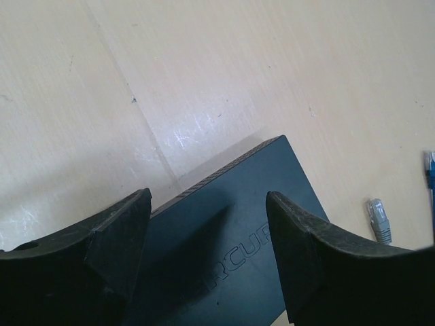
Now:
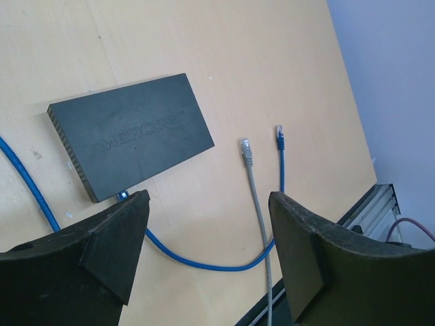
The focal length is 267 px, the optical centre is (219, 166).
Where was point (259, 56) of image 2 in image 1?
[381, 49]
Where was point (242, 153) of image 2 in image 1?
[373, 221]
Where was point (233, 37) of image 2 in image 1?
[341, 30]
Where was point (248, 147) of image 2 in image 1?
[383, 213]
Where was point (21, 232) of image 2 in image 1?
out of view
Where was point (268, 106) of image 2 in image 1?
[400, 131]
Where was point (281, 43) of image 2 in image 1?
[411, 15]
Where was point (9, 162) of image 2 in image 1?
out of view
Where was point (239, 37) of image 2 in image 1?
[350, 27]
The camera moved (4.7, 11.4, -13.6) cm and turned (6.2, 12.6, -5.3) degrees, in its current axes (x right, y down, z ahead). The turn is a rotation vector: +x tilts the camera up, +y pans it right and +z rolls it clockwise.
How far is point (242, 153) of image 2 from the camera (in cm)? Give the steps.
In image 1: (373, 221)
Lens distortion: small
Corrected for the turn = (373, 221) rotated by (-6.2, -12.6, 5.3) degrees = (299, 256)
Disparity in y = 256 - 153 = 103 px
Pixels from centre = 256 - 166 = 90 px
Depth = (focal length * move down - pixels from centre * move ahead) / disparity = (267 * 11.4 - 90 * (-13.6)) / 103 = (3043.8 - (-1224)) / 103 = 4267.8 / 103 = 41.4 cm
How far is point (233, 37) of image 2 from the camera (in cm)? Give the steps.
In image 1: (341, 30)
Lens distortion: small
Corrected for the turn = (341, 30) rotated by (-6.2, -12.6, 5.3) degrees = (281, 81)
Disparity in x = 281 - 233 = 48 px
Pixels from centre = 281 - 219 = 62 px
Depth = (focal length * move right - pixels from centre * move ahead) / disparity = (267 * 4.7 - 62 * (-13.6)) / 48 = (1254.9 - (-843.2)) / 48 = 2098.1 / 48 = 43.7 cm
